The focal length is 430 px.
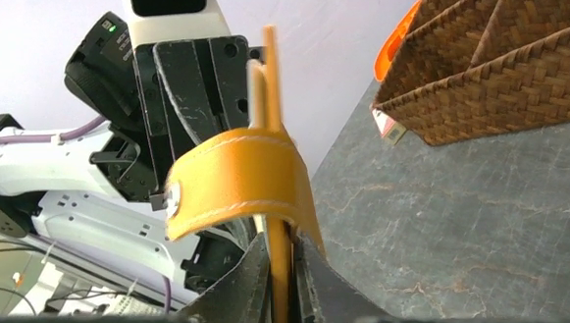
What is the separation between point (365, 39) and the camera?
0.805 metres

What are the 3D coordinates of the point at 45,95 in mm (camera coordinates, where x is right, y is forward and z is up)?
(-423, 758, 115)

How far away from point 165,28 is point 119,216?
336 millimetres

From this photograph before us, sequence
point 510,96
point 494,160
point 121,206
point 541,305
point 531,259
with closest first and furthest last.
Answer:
point 541,305, point 531,259, point 510,96, point 494,160, point 121,206

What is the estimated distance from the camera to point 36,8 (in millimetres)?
730

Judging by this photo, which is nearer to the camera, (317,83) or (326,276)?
(326,276)

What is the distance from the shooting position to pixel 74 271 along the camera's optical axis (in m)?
0.816

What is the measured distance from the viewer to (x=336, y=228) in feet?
1.846

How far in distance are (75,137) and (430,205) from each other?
1.139ft

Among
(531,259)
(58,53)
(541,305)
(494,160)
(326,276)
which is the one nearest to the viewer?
(326,276)

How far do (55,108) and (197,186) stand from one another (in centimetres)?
75.8

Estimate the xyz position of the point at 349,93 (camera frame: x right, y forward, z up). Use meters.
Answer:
(0.124, 0.821, 0.128)

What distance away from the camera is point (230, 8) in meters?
0.767

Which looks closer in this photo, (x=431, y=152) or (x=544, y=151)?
(x=544, y=151)

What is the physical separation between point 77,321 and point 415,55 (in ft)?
1.584

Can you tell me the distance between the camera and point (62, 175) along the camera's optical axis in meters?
0.412

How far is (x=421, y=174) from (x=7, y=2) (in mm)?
721

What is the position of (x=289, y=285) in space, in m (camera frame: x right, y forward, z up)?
(0.001, 0.111, -0.033)

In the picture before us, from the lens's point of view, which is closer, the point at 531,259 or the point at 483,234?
the point at 531,259

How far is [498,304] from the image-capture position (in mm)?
273

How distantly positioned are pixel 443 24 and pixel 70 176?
15.30 inches

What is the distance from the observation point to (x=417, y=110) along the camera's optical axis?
1.307 ft

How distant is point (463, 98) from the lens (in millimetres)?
341
